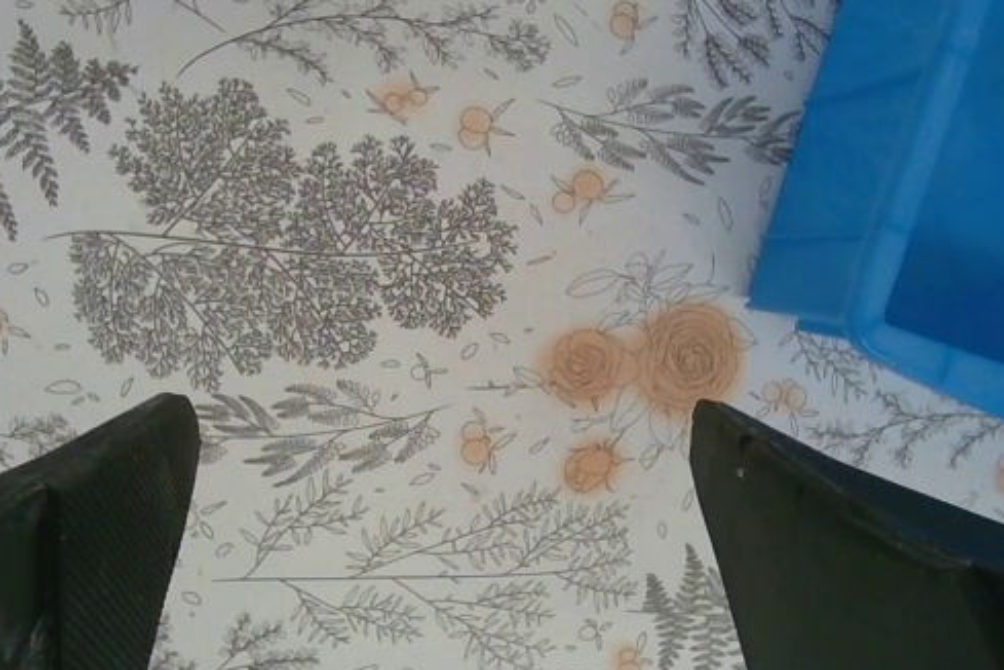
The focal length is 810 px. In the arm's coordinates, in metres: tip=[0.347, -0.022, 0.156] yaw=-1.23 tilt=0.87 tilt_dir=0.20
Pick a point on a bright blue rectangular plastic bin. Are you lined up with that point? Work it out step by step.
Bright blue rectangular plastic bin: at (931, 239)
Going straight down, the gripper lands at: (380, 360)
Error right in the picture ~ 0.218 m
Error up in the picture ~ 0.046 m
Picture right, in the arm's axes = (cos(yaw), sin(yaw)) = (cos(-1.23), sin(-1.23)) = (0.334, -0.942)
Picture up, in the arm's axes = (-sin(yaw), cos(yaw)) = (0.942, 0.334)
Move = error right * picture right + error up * picture up = 0.218 * (0.334, -0.942) + 0.046 * (0.942, 0.334) = (0.116, -0.190) m
Target = tip + move = (0.347, -0.022) + (0.116, -0.190) = (0.463, -0.212) m
Distance to move = sqrt(0.116**2 + (-0.190)**2) = 0.223 m
Lined up (within 0.02 m)? 0.223 >= 0.02, so no
